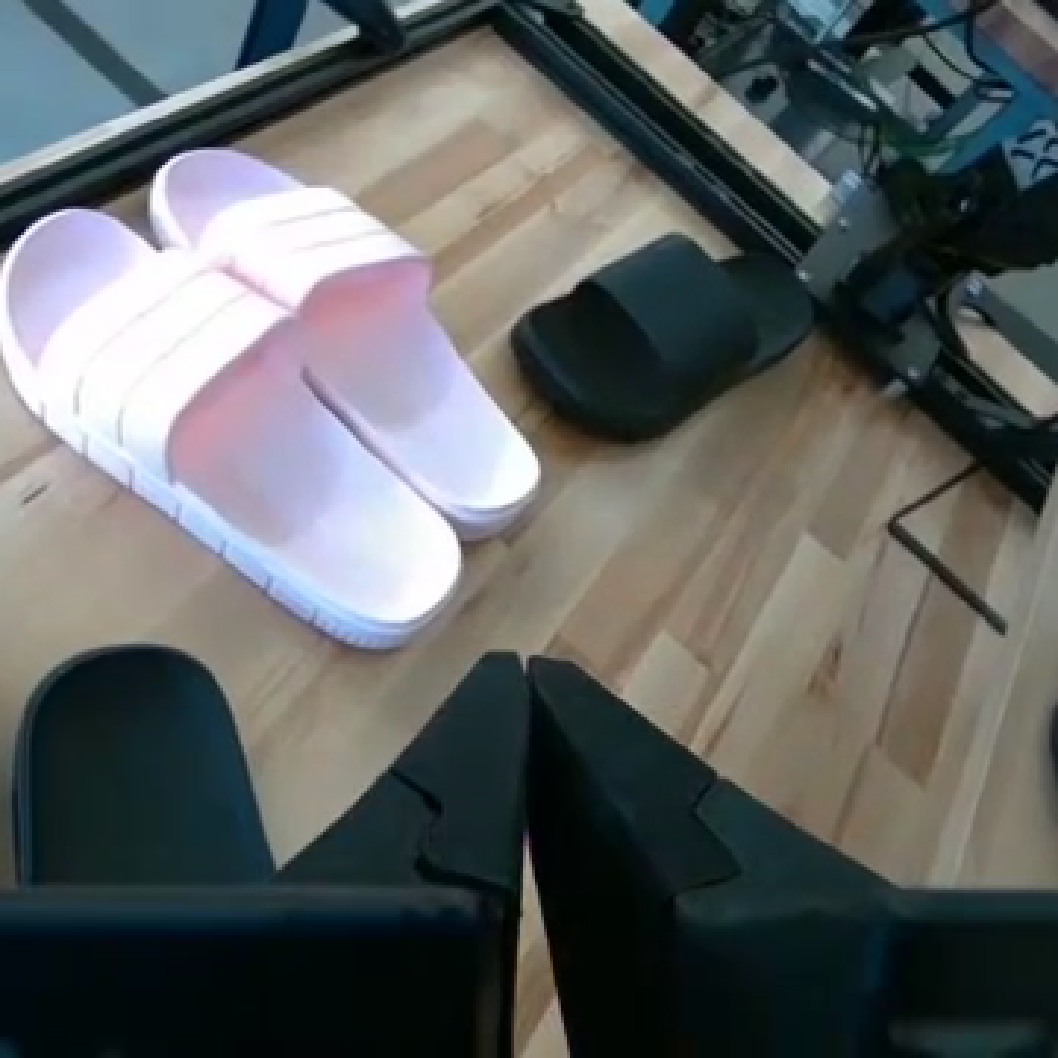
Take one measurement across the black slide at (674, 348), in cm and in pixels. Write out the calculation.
Physical span ≈ 9.9 cm
Edges: (623, 259), (707, 404)
Span in the image = sqrt((707 - 623)^2 + (404 - 259)^2) = 168 px
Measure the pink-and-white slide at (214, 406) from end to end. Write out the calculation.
Physical span ≈ 24.3 cm
Edges: (10, 254), (453, 584)
Span in the image = sqrt((453 - 10)^2 + (584 - 254)^2) = 552 px
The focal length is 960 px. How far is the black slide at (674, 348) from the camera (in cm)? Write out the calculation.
Depth = focal length * physical span / span in the image = 960 * 9.9 / 168 = 56.6 cm
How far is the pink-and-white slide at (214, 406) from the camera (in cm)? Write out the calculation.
Depth = focal length * physical span / span in the image = 960 * 24.3 / 552 = 42.3 cm
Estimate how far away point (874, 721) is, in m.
0.539
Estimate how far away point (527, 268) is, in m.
0.605
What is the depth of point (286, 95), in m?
0.576
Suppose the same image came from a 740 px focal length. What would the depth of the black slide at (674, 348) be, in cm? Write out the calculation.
Depth = focal length * physical span / span in the image = 740 * 9.9 / 168 = 43.6 cm
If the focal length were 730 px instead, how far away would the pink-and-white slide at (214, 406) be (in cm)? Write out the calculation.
Depth = focal length * physical span / span in the image = 730 * 24.3 / 552 = 32.1 cm
